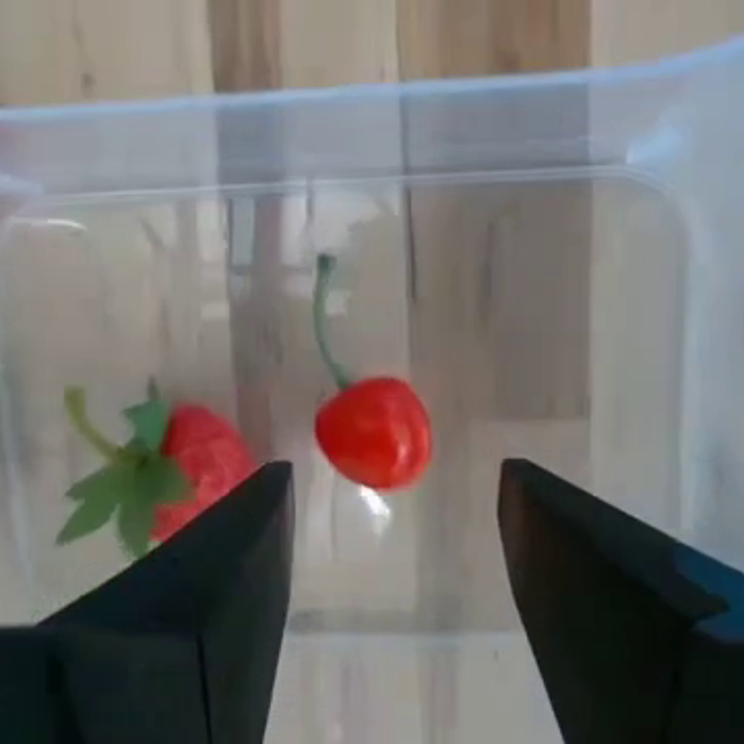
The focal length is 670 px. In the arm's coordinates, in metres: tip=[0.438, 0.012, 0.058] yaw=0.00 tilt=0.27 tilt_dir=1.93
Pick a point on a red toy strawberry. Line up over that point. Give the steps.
Red toy strawberry: at (201, 463)
Going straight down, the gripper lands at: (407, 429)
Gap right in the picture ≈ -0.051 m
Gap up in the picture ≈ -0.010 m
Picture right, in the arm's axes = (cos(yaw), sin(yaw)) = (cos(0.00), sin(0.00)) = (1.000, 0.000)
Picture up, in the arm's axes = (-sin(yaw), cos(yaw)) = (0.000, 1.000)
Move = gap right × picture right + gap up × picture up = -0.051 × (1.000, 0.000) + (-0.010) × (0.000, 1.000) = (-0.051, -0.010) m
Target = tip + move = (0.438, 0.012) + (-0.051, -0.010) = (0.387, 0.002) m
Length of the move = √((-0.051)² + (-0.010)²) = 0.052 m
Lined up already (within 0.02 m)? 0.052 ≥ 0.02, so no
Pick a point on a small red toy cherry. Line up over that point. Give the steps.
Small red toy cherry: at (373, 430)
Going straight down, the gripper lands at: (407, 429)
Gap right in the picture ≈ -0.008 m
Gap up in the picture ≈ 0.000 m
Picture right, in the arm's axes = (cos(yaw), sin(yaw)) = (cos(0.00), sin(0.00)) = (1.000, 0.000)
Picture up, in the arm's axes = (-sin(yaw), cos(yaw)) = (0.000, 1.000)
Move = gap right × picture right + gap up × picture up = -0.008 × (1.000, 0.000) + 0.000 × (0.000, 1.000) = (-0.008, 0.000) m
Target = tip + move = (0.438, 0.012) + (-0.008, 0.000) = (0.430, 0.012) m
Length of the move = √((-0.008)² + 0.000²) = 0.008 m
Lined up already (within 0.02 m)? 0.008 < 0.02, so yes
